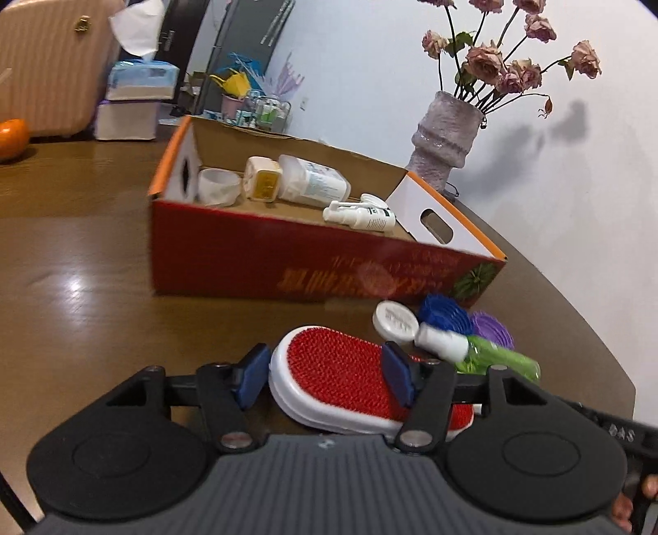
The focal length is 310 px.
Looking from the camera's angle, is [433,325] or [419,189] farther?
[419,189]

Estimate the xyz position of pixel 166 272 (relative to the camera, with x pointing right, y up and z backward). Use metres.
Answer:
(-0.100, 0.002, -0.172)

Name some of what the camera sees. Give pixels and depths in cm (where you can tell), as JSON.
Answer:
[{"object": "white cap", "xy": [395, 321], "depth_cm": 23.8}, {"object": "pink suitcase", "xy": [49, 66]}, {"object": "tissue box", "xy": [140, 80], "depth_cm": 30.4}, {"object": "red cardboard box", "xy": [288, 268], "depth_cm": 19.9}]

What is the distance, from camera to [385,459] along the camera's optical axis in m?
0.05

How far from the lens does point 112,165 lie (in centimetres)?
28.8

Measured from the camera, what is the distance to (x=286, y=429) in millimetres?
142

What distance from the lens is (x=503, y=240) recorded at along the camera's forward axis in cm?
66.0

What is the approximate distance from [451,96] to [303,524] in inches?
27.56

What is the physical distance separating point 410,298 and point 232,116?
8.101 ft

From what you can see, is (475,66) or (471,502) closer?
(471,502)

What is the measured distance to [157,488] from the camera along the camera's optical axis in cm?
4.0

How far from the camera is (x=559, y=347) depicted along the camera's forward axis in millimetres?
341

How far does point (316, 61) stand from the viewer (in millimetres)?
1593

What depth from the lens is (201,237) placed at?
16.3 centimetres

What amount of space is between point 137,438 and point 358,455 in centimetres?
4.9

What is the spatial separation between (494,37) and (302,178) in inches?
34.04

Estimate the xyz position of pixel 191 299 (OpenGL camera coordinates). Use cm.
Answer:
(-9.1, -1.7, -19.1)

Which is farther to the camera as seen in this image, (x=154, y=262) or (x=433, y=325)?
(x=433, y=325)
